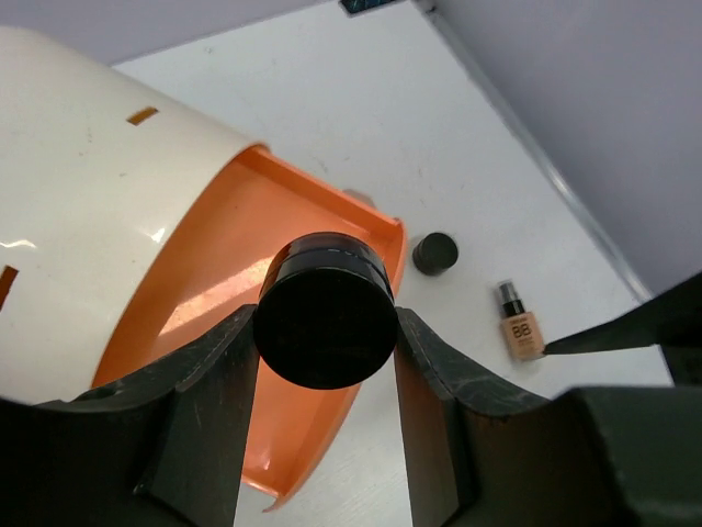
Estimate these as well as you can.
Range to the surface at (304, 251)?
14.0 centimeters.
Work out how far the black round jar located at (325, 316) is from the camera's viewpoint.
13.3 centimeters.
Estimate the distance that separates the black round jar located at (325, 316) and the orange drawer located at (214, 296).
17.2 centimeters.
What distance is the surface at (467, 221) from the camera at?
55.2 centimeters.
